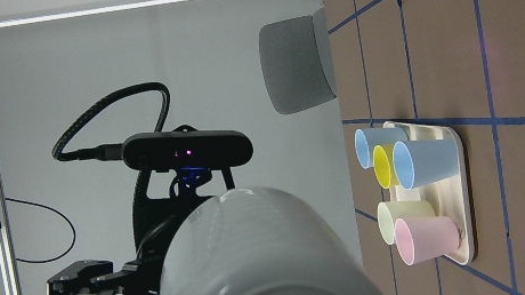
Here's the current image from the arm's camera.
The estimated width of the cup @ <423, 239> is 7 centimeters.
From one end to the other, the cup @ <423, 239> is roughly 10 centimeters.
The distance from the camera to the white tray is 86 centimeters.
